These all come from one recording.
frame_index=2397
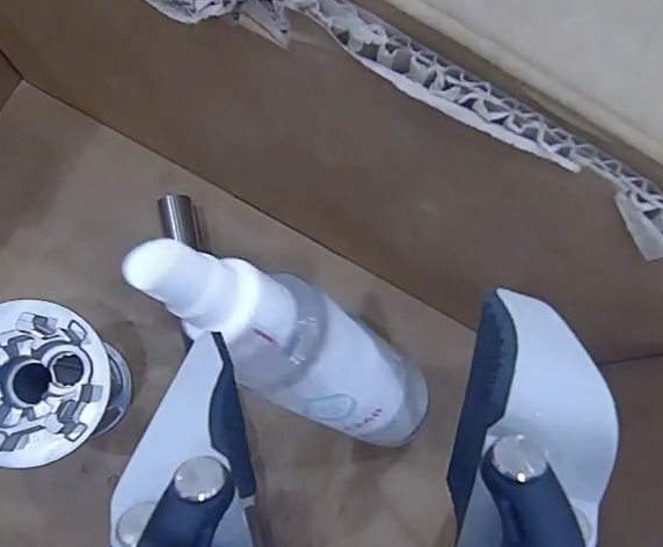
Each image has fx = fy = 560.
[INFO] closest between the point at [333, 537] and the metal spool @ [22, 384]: The metal spool @ [22, 384].
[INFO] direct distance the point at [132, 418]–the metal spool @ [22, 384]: 5.7cm.
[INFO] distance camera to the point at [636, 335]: 17.7cm.
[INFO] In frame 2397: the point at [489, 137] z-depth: 12.7cm.
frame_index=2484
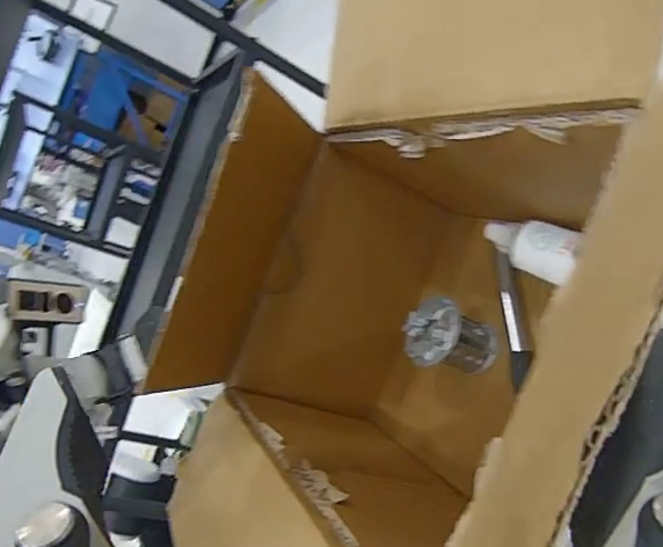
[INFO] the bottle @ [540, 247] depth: 38.0cm.
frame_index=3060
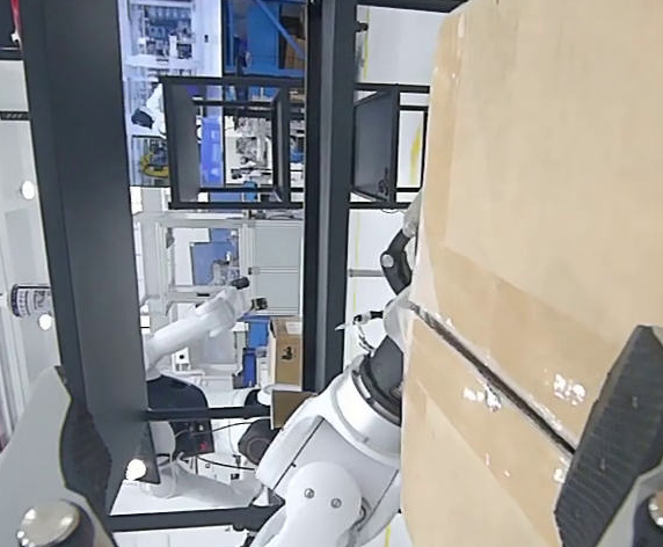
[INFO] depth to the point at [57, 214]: 66.9cm.
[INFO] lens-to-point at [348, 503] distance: 38.0cm.
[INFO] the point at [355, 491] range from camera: 38.2cm.
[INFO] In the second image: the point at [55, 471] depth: 9.2cm.
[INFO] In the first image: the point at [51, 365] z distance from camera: 20.7cm.
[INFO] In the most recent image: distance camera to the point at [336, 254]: 70.5cm.
